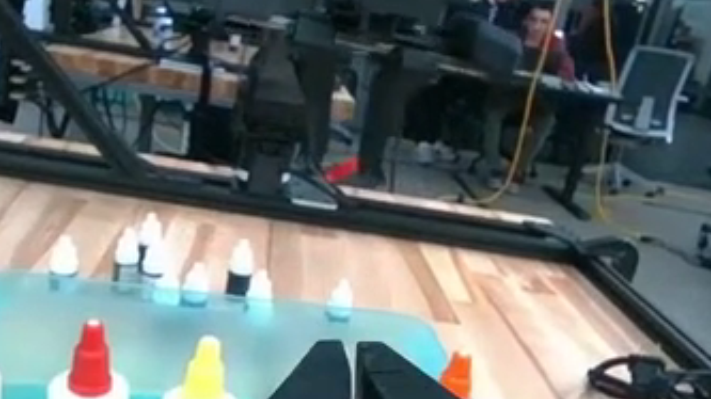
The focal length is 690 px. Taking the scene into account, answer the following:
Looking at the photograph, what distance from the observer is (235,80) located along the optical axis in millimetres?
1816

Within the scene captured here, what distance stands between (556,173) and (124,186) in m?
4.29

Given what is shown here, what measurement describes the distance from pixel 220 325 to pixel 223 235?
0.32 meters

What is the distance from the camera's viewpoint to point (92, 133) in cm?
74.0

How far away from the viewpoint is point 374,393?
88 mm

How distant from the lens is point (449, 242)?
803 millimetres

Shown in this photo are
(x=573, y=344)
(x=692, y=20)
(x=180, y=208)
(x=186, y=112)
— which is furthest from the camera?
(x=692, y=20)

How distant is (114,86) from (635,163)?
3907 millimetres

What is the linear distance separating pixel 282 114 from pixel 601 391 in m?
0.40

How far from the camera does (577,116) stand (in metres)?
4.58

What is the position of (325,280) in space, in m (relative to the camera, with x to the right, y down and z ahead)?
(-0.028, 0.074, 0.631)

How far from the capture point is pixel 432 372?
370mm

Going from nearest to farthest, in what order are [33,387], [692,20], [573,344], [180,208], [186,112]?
[33,387] → [573,344] → [180,208] → [186,112] → [692,20]

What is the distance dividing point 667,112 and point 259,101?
4.43 m

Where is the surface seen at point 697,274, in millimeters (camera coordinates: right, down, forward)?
(1850, 414, 3904)

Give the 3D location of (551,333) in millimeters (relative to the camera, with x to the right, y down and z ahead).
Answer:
(169, 117, 610)

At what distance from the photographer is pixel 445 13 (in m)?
0.39

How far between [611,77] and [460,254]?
13.165ft

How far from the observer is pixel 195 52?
6.383 feet

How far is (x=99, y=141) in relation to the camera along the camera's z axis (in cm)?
74.5

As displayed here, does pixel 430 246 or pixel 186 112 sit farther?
pixel 186 112

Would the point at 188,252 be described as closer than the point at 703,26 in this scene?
Yes

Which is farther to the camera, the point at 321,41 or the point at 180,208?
the point at 180,208
